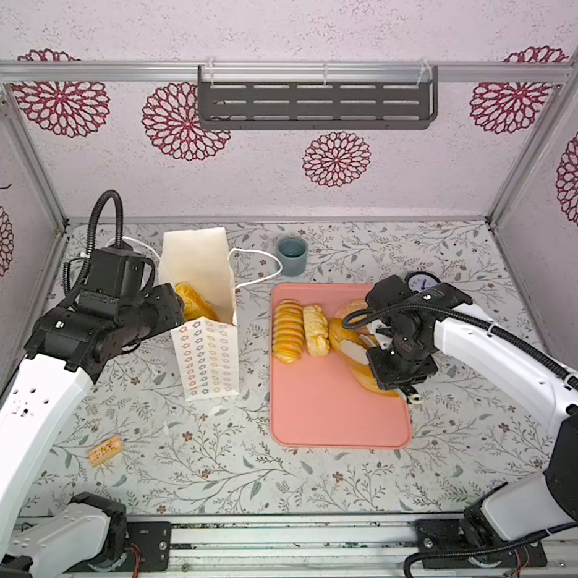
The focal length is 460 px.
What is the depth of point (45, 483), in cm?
82.0
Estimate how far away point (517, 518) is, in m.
0.596
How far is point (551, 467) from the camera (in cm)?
47.4
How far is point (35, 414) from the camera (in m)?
0.442
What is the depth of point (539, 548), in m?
0.752
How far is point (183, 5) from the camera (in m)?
0.862
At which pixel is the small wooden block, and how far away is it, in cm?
(113, 447), 84.6 cm
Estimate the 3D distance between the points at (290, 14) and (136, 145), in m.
0.461
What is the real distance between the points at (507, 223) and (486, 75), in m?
0.460
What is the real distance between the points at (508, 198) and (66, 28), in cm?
111.1
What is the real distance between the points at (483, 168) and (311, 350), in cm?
66.5
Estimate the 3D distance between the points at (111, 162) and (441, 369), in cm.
90.1
